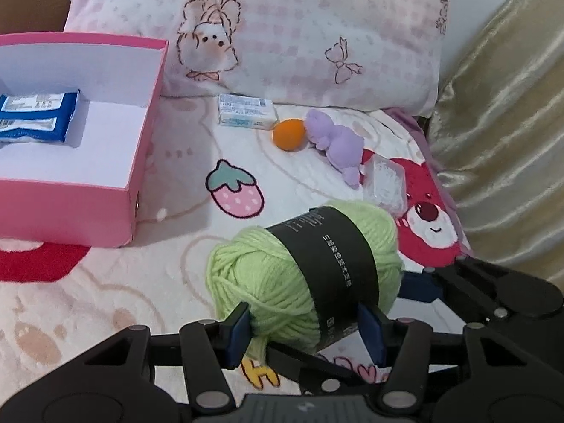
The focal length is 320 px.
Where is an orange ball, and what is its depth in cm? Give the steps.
Location: (289, 135)
Edges: (272, 138), (306, 132)
Apparent size = sqrt((306 - 272)^2 + (138 - 132)^2) = 35 px
Physical size ≈ 4.6 cm
Distance from the camera = focal length * physical size / apparent size = 320 * 4.6 / 35 = 42.1 cm
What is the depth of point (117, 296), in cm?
25.4
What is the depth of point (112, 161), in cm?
30.8
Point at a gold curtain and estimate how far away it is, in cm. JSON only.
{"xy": [535, 119], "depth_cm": 61.4}
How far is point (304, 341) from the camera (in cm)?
14.4
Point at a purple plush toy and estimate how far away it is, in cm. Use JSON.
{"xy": [339, 145], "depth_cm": 42.3}
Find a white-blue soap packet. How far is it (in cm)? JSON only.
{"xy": [247, 111], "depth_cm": 39.7}
